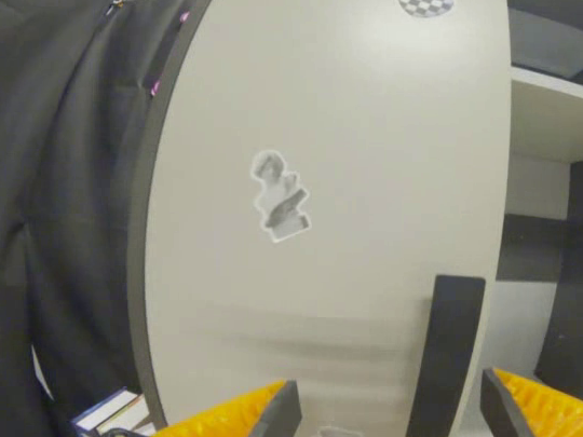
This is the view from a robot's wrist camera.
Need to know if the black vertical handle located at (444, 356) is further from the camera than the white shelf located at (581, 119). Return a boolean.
False
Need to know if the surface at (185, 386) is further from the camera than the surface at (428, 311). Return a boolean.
True
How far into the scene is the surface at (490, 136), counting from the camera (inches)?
8.0 inches
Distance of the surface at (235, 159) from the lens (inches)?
9.3 inches
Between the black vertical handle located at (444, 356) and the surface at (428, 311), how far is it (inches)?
1.6 inches
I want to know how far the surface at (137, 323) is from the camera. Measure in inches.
10.0 inches
